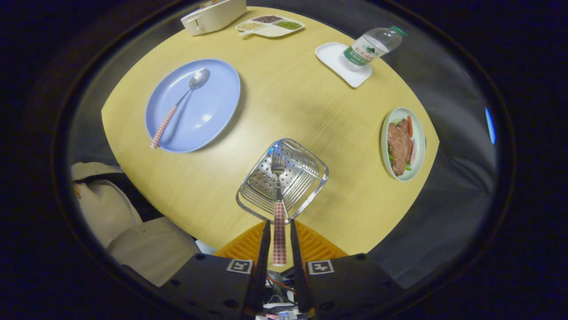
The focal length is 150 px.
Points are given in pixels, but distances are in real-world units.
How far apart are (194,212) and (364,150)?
41.4 cm

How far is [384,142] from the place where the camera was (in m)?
0.265

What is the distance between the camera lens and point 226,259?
66 mm

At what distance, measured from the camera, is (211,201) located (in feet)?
0.860

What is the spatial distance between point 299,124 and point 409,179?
33.8cm

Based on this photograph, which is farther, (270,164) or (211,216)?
(211,216)

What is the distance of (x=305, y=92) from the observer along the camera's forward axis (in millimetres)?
254

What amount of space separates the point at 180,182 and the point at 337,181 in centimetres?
33.5

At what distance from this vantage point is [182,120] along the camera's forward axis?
0.221 metres

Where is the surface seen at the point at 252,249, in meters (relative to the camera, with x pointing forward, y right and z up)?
(0.089, -0.025, -0.071)

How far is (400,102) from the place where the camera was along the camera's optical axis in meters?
0.289

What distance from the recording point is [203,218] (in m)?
0.265

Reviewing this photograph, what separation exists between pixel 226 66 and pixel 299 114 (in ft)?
0.605

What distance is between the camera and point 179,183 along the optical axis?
247 mm

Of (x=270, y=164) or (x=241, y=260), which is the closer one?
(x=241, y=260)

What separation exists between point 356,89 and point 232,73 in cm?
27.3

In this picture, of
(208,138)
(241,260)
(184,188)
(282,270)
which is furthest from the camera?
(282,270)

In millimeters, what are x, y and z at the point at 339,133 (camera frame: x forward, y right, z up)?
(279, 108, 76)

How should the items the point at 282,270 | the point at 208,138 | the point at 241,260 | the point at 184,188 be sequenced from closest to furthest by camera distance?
1. the point at 241,260
2. the point at 208,138
3. the point at 184,188
4. the point at 282,270

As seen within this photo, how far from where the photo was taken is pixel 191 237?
0.941ft

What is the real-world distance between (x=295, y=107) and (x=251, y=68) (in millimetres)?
139

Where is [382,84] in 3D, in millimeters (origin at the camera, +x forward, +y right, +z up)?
(272, 263, 258)

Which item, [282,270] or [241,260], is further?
[282,270]
